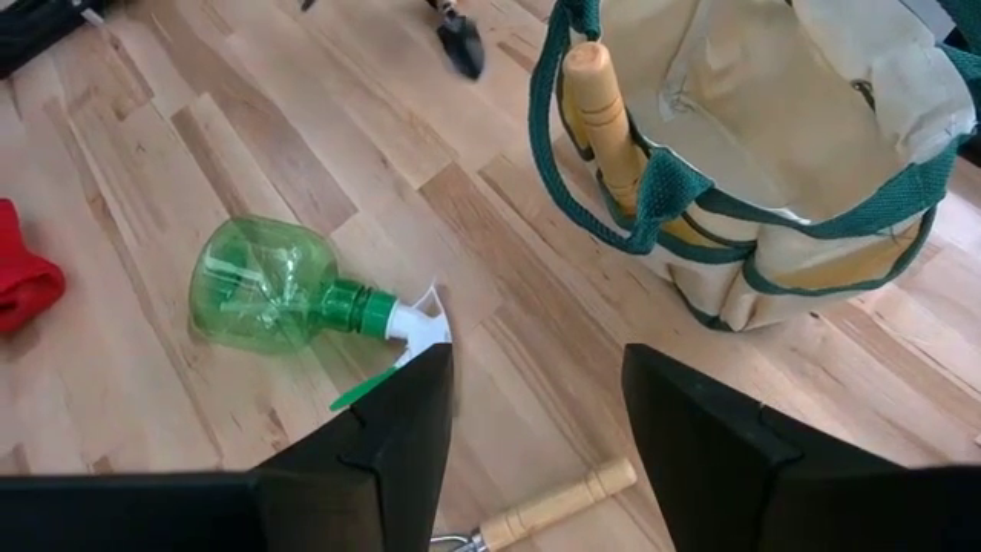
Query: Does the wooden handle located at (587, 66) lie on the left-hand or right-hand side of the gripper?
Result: right
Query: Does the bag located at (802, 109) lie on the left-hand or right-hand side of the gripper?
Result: right
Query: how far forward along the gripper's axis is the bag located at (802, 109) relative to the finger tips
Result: 20.0 cm
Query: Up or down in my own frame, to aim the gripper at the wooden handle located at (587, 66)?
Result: up
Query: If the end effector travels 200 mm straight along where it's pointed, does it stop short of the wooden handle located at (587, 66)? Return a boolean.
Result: false
